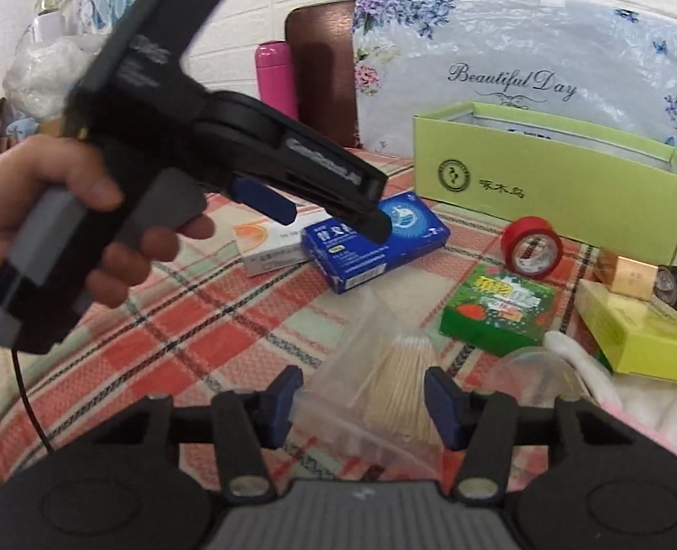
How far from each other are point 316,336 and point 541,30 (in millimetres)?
439

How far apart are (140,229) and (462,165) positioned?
301 mm

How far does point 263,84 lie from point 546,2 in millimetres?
457

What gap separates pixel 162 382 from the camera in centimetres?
21.2

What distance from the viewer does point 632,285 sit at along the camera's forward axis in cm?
19.8

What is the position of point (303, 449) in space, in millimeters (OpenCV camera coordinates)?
(-18, 82, 171)

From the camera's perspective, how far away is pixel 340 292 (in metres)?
0.28

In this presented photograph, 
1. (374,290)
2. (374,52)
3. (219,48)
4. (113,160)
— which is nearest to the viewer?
(113,160)

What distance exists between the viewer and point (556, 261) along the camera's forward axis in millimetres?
262

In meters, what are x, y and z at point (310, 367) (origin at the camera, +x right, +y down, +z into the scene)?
(-0.016, 0.053, 0.219)

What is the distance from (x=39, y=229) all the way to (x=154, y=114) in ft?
0.22

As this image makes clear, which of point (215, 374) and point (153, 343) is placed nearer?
point (215, 374)

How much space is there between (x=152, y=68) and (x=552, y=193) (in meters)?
0.32

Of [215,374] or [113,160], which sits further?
[215,374]

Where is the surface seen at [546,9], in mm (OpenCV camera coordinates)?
(245, -324, 339)

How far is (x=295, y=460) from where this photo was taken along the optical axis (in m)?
0.17

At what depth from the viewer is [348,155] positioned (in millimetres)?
157

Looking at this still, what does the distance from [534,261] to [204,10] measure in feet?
0.87

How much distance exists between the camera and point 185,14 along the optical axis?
4.82 inches

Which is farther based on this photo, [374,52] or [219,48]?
[219,48]

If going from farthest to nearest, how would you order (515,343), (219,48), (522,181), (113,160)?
(219,48) → (522,181) → (515,343) → (113,160)

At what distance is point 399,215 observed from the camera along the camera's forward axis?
0.32 meters

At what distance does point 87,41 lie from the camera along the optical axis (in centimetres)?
86.9
